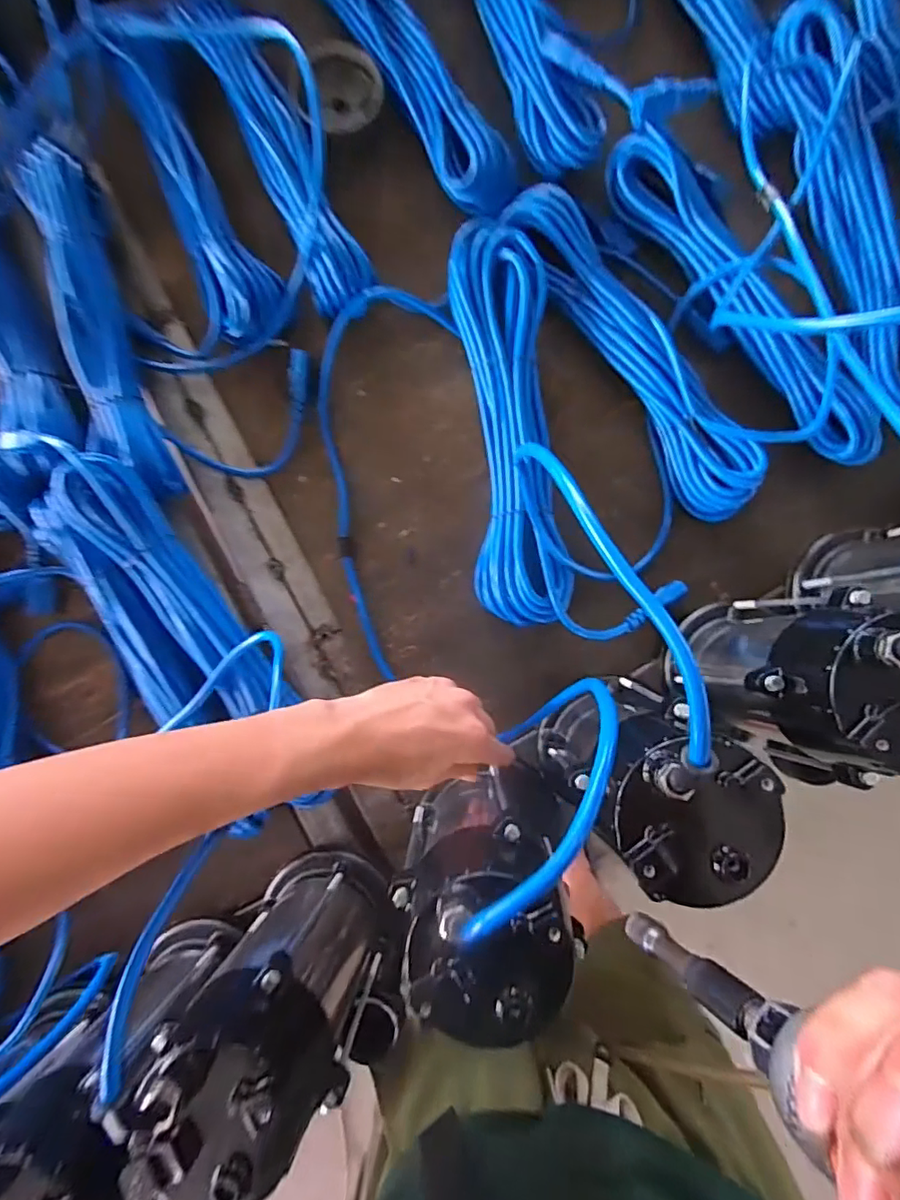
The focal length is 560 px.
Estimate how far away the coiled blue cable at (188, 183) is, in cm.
53.5
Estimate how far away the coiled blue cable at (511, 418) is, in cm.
50.7
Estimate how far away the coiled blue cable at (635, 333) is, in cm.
50.5
